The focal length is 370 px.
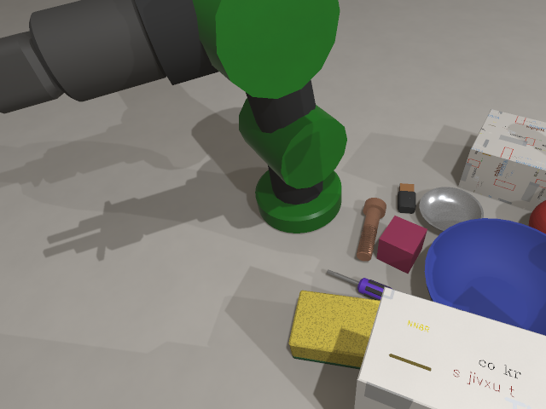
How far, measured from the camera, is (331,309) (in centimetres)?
39.5

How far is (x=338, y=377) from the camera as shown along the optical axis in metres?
0.385

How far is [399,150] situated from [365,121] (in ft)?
0.329

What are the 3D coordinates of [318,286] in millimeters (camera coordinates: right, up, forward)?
(58, -104, 461)

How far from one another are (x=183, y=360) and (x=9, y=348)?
215 millimetres

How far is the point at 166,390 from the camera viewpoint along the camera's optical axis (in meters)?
0.406

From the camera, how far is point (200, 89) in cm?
82.3

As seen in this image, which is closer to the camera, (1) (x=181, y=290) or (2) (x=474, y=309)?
(2) (x=474, y=309)

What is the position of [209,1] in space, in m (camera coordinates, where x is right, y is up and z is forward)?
(-0.037, 0.122, 0.226)

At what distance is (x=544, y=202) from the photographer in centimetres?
43.2

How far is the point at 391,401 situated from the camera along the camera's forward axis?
200mm

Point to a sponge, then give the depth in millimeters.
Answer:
(332, 328), 381 millimeters

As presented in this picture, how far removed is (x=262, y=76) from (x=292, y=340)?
260 mm

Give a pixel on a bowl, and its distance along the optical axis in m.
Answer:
[514,279], 0.420 m

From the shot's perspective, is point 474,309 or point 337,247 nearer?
point 474,309

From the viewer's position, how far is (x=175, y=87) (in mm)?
844

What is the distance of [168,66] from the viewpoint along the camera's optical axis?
10.20 inches

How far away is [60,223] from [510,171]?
660mm
